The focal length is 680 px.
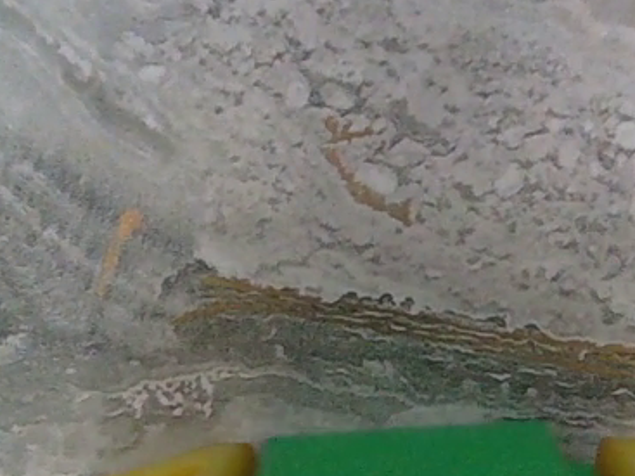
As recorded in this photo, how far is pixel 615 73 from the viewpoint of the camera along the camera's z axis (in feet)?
0.261

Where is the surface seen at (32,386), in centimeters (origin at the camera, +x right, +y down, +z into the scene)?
(-3.8, 2.0, 9.7)

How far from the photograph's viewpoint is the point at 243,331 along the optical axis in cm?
9.2

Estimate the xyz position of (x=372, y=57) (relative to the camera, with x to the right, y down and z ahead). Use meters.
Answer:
(0.007, -0.022, 0.082)

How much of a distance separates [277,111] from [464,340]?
38 mm

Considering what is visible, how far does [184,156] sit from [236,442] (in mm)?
39

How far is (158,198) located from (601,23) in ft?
0.194

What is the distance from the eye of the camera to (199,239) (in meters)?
0.090

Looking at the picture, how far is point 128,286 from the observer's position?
92 millimetres

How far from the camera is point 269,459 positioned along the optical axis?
88mm

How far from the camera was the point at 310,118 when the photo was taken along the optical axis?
0.085 metres

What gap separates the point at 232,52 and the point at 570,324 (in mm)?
56

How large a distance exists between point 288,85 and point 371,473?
0.157ft

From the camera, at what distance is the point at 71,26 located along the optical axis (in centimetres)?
8.5

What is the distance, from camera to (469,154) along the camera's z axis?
8.4 cm

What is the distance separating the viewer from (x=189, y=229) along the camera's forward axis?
9.0cm

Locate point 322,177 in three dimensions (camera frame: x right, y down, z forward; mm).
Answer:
(1, -8, 86)

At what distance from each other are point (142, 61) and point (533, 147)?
0.161 feet
